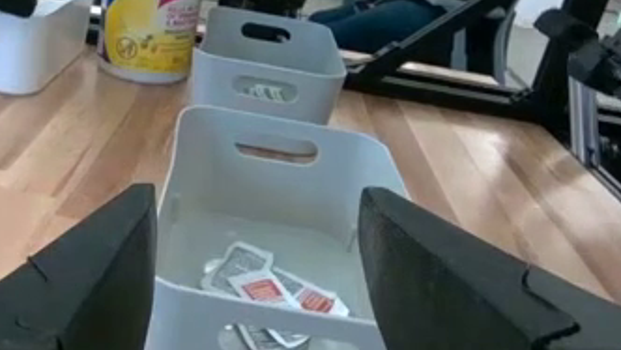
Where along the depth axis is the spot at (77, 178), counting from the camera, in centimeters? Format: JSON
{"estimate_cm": 44.2}

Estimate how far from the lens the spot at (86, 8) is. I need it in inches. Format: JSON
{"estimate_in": 25.8}

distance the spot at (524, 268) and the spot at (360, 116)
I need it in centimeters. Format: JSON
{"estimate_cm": 61.4}

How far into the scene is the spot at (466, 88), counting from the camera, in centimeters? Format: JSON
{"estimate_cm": 81.0}

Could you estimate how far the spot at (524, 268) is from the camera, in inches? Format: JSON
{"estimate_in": 3.2}

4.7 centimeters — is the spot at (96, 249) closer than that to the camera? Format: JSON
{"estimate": false}

